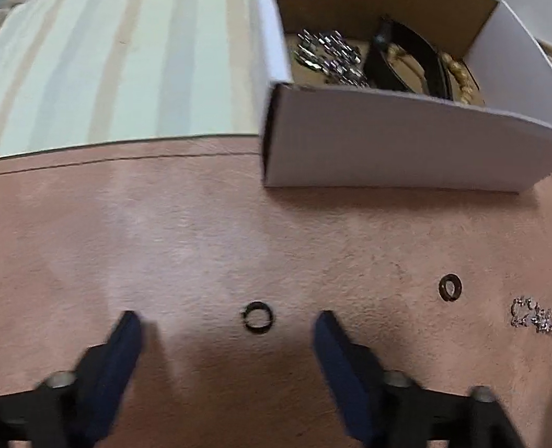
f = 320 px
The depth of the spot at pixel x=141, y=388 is 116 mm.
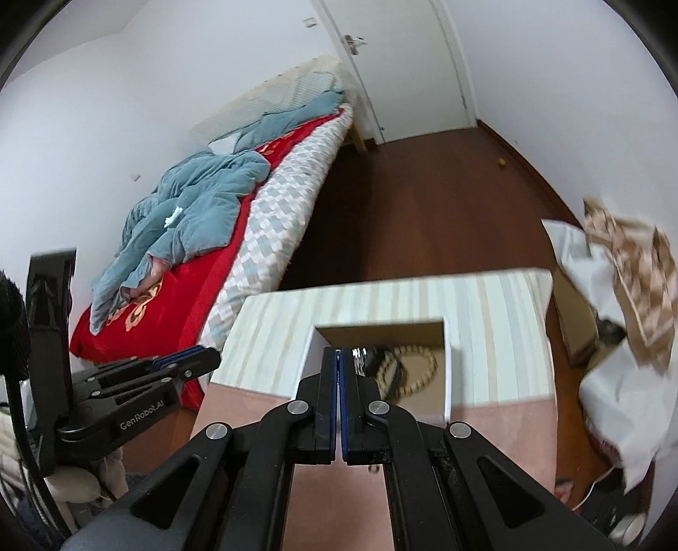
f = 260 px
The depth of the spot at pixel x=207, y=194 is 762 mm.
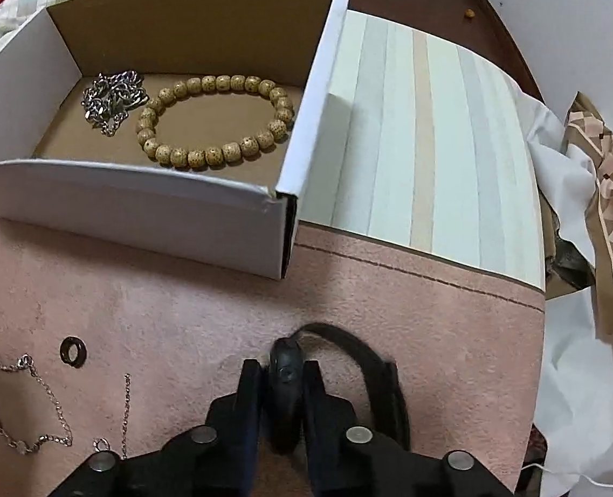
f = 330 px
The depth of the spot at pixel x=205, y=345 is 128 mm.
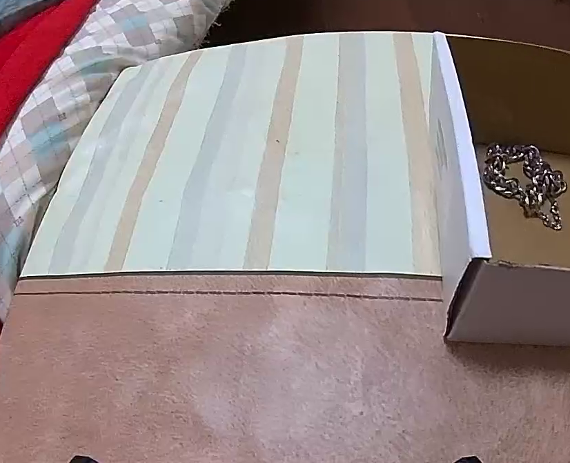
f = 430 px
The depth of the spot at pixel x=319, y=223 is 212 mm.
